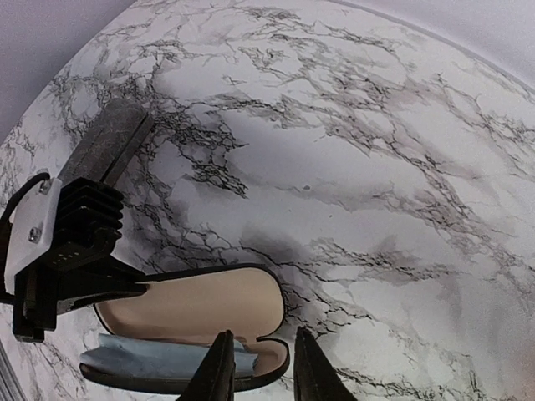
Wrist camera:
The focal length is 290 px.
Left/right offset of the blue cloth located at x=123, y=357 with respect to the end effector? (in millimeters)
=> left 102 millimetres
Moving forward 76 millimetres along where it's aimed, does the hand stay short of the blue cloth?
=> no
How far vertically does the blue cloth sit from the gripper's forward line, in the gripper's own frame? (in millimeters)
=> down 93 millimetres
